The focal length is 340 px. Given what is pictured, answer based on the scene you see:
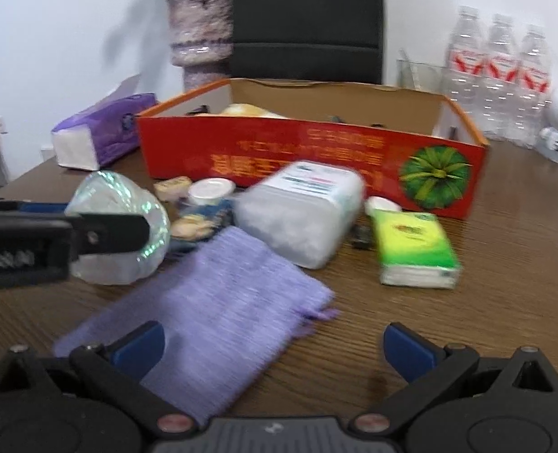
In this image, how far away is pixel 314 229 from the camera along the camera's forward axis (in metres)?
0.21

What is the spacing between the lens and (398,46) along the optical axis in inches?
20.89

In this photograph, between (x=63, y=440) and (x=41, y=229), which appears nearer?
(x=63, y=440)

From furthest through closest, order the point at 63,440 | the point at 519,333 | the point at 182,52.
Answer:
the point at 182,52
the point at 519,333
the point at 63,440

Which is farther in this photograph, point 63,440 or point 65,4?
point 65,4

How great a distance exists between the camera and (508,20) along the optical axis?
38.7 centimetres

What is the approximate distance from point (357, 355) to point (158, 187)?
24.1 centimetres

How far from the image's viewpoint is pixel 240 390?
0.14m

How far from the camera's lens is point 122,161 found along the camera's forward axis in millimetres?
414

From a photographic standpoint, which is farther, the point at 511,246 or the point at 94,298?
the point at 511,246

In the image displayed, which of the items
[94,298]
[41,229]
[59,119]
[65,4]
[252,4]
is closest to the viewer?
[41,229]

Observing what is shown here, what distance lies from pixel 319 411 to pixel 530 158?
1.755 feet

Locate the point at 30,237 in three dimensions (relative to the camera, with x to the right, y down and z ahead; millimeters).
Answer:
(-74, 2, 81)

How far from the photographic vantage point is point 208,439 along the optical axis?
0.159ft

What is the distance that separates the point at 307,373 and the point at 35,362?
0.13 m

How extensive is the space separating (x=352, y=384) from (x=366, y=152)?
0.18 meters

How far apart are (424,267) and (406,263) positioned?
0.01m

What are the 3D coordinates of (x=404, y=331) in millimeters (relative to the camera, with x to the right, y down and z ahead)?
(48, 40, 118)

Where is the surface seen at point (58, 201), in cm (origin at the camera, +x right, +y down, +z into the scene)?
(-26.0, -3.3, 33.4)

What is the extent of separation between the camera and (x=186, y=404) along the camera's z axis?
5.39 inches

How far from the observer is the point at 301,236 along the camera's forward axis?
21.4 centimetres

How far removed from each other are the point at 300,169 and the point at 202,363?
0.528 ft

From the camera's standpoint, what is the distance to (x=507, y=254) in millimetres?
228
